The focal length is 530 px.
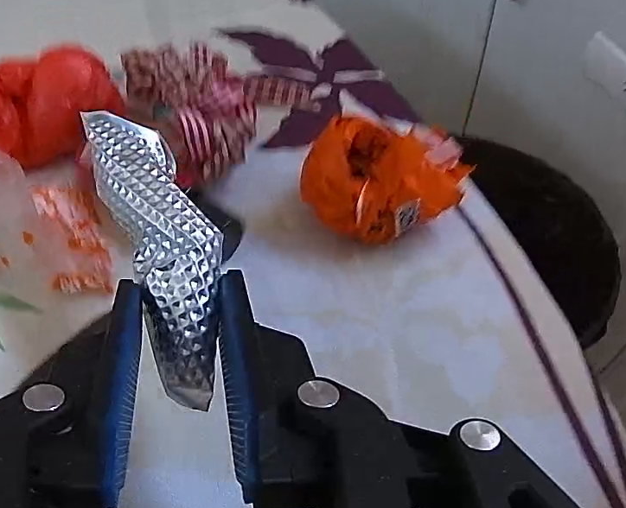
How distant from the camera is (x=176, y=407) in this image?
14.6 centimetres

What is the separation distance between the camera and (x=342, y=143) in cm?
17.1

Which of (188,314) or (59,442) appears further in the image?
(188,314)

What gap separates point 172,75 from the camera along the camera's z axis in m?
0.208

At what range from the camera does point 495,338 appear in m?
0.171

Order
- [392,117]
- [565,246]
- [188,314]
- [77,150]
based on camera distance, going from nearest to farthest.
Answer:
[188,314] < [77,150] < [392,117] < [565,246]

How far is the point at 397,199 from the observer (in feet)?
0.573

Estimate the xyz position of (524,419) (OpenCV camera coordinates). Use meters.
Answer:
(0.068, 0.053, 0.152)

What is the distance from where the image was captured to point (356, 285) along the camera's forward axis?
181mm

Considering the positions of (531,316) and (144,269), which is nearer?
(144,269)

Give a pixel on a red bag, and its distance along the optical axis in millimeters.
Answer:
(16, 111), 181 millimeters

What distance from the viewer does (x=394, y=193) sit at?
0.572 ft

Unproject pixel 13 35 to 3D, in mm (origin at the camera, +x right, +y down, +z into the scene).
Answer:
(-190, -139, 281)

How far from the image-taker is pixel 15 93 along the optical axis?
0.181 m

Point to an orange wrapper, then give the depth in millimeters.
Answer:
(380, 180), 175 millimeters

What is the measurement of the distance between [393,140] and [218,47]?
14.8 centimetres

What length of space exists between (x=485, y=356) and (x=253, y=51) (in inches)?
7.92

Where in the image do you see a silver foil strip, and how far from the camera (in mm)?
(163, 215), 124 mm

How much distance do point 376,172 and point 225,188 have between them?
63mm

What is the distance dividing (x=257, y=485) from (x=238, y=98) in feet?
0.508
